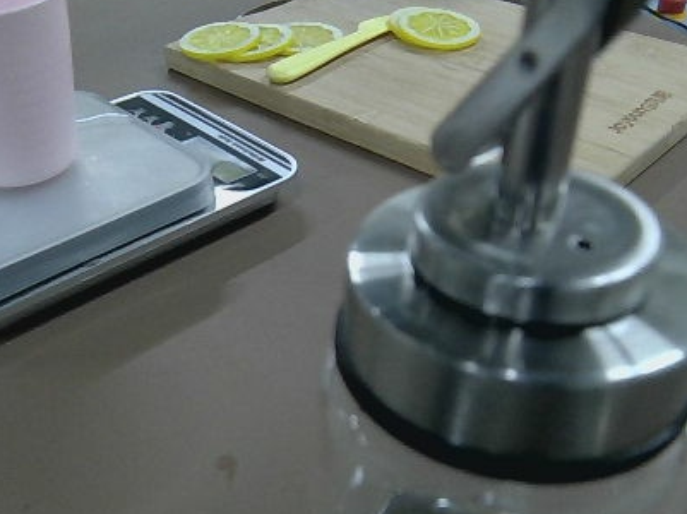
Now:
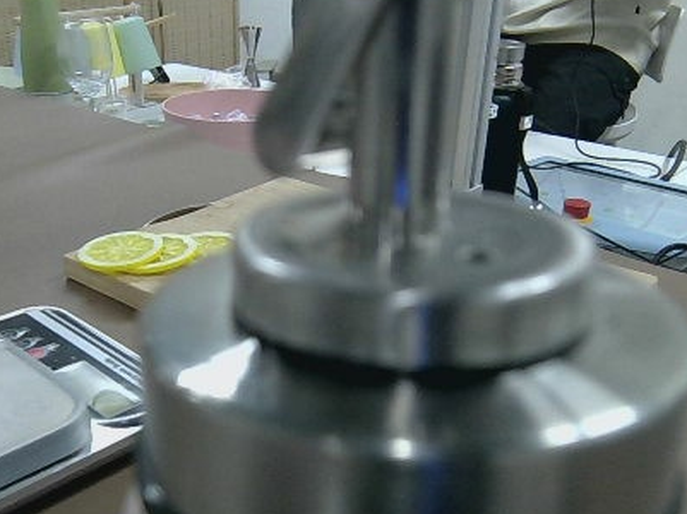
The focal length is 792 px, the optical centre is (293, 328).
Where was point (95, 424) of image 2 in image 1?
[217, 188]
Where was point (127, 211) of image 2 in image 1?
[218, 5]
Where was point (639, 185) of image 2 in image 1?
out of view
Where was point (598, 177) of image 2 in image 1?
out of view
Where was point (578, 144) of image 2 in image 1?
out of view
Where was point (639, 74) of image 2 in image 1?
out of view
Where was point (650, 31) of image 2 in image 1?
out of view
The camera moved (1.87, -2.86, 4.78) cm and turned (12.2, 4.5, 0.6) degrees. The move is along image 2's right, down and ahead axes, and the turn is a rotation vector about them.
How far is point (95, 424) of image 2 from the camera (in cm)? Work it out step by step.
In image 1: (217, 188)
Lens distortion: small
With the camera's turn undone = (217, 188) rotated by (-12.2, -4.5, -0.6) degrees = (154, 359)
Shift in y = 359 − 424 = -65 px
Pixels from centre = 359 − 328 = 31 px
Depth = (focal length × move down − pixels from centre × move ahead) ÷ shift = (792 × (-2.86) − 31 × 4.78) ÷ (-65) = (-2265.12 − 148.18) ÷ (-65) = -2413.3 ÷ (-65) = 37.1 cm
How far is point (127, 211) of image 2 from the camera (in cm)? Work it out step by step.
In image 1: (218, 5)
Lens distortion: small
With the camera's turn undone = (218, 5) rotated by (-12.2, -4.5, -0.6) degrees = (159, 187)
Shift in x = 159 − 127 = 32 px
Pixels from centre = 159 − 293 = -134 px
Depth = (focal length × move right − pixels from centre × move ahead) ÷ shift = (792 × 1.87 − (-134) × 4.78) ÷ 32 = (1481.04 − (-640.52)) ÷ 32 = 2121.56 ÷ 32 = 66.3 cm
